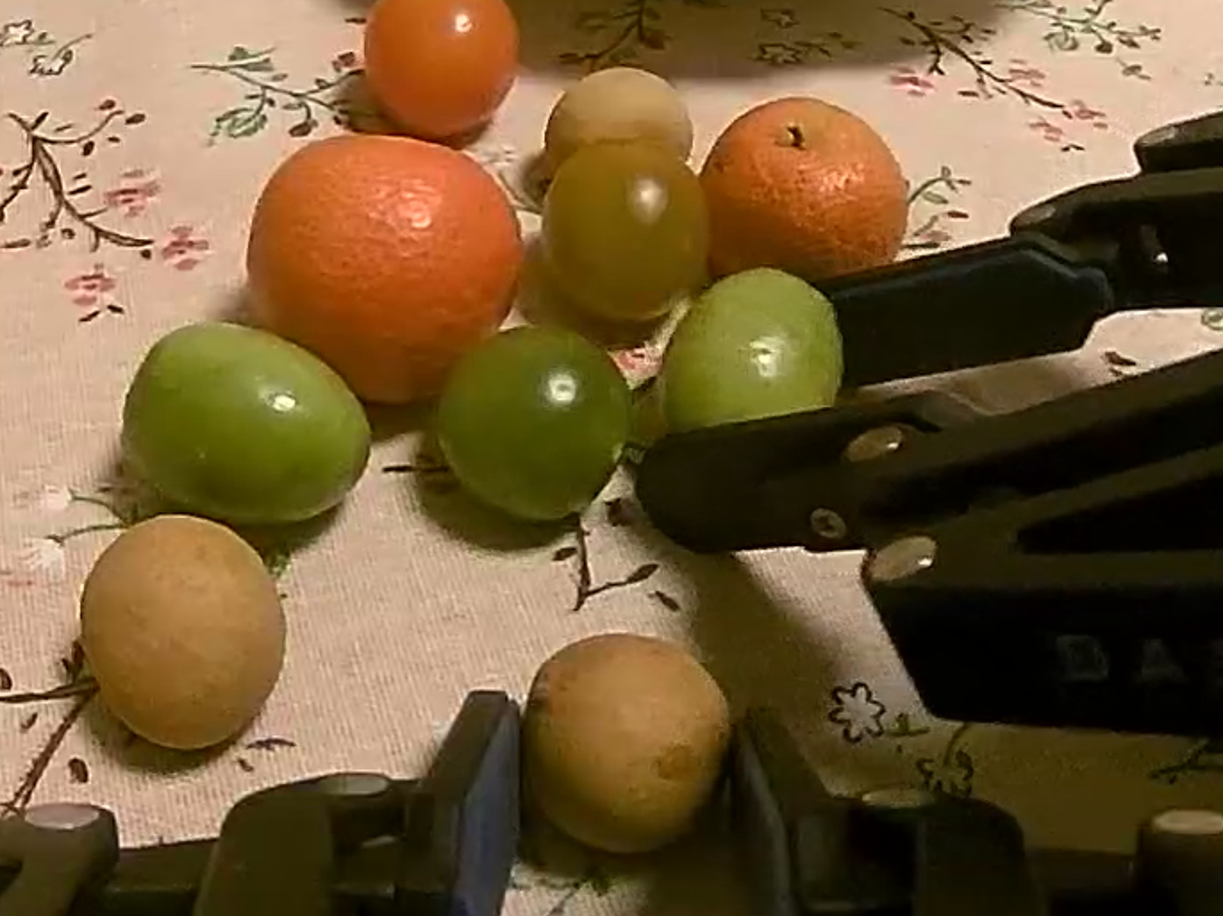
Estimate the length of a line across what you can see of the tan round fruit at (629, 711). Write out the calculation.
True span ≈ 2.6 cm
Opposite edges: (629, 632), (629, 857)
Apparent span = 857 − 632 = 225 px
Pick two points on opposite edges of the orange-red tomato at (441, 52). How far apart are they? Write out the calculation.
True span ≈ 3.0 cm
Opposite edges: (364, 35), (519, 71)
Apparent span = √((519 − 364)² + (71 − 35)²) = 159 px
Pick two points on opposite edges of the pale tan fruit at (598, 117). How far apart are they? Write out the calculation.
True span ≈ 2.6 cm
Opposite edges: (546, 123), (688, 109)
Apparent span = √((688 − 546)² + (123 − 109)²) = 143 px
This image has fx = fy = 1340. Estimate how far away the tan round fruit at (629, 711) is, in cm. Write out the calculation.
Depth = focal length × true span ÷ apparent span = 1340 × 2.6 ÷ 225 = 15.5 cm
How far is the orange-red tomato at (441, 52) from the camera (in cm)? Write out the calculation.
Depth = focal length × true span ÷ apparent span = 1340 × 3.0 ÷ 159 = 25.3 cm
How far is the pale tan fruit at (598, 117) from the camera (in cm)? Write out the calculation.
Depth = focal length × true span ÷ apparent span = 1340 × 2.6 ÷ 143 = 24.4 cm
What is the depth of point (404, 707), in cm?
16.9
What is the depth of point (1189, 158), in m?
0.183
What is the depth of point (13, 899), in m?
0.081
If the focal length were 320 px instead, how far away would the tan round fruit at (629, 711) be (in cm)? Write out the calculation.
Depth = focal length × true span ÷ apparent span = 320 × 2.6 ÷ 225 = 3.7 cm
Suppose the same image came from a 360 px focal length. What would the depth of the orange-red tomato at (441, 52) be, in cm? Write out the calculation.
Depth = focal length × true span ÷ apparent span = 360 × 3.0 ÷ 159 = 6.8 cm
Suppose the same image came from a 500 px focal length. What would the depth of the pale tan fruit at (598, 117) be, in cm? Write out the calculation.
Depth = focal length × true span ÷ apparent span = 500 × 2.6 ÷ 143 = 9.1 cm
